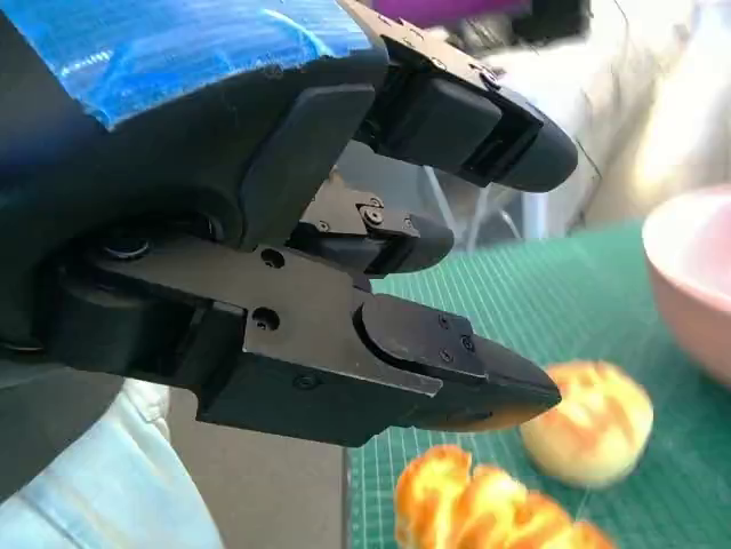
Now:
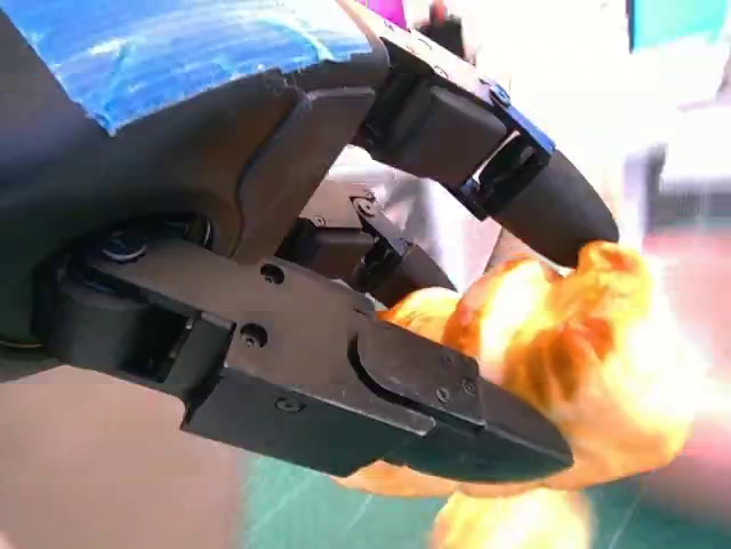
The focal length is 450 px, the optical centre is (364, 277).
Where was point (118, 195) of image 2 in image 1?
on the gripper
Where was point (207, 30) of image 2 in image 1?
moved
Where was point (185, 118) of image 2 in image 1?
on the gripper
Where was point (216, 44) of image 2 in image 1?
moved
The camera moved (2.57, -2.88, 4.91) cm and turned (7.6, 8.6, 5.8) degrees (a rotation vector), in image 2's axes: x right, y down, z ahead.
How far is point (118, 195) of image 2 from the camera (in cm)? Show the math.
Same point in image 1: it moves with the camera, so can't triangulate
Estimated depth: about 5.6 cm
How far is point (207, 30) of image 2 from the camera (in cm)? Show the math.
Same point in image 1: it moved, so can't triangulate
Estimated depth: about 5.5 cm
